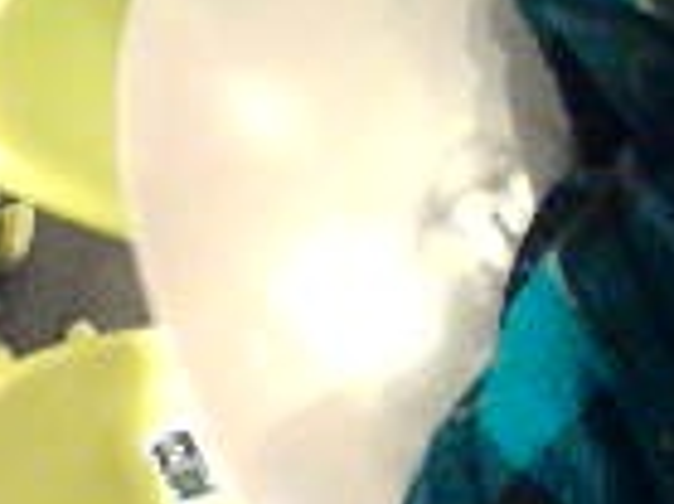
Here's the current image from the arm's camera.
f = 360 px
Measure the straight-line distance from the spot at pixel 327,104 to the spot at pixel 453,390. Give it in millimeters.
96 mm

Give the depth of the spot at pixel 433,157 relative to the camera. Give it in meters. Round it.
0.11 m

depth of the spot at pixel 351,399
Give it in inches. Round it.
4 in

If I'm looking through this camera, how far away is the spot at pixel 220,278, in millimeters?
131 mm

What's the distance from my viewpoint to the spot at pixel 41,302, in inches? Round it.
72 in

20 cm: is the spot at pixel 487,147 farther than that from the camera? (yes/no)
no

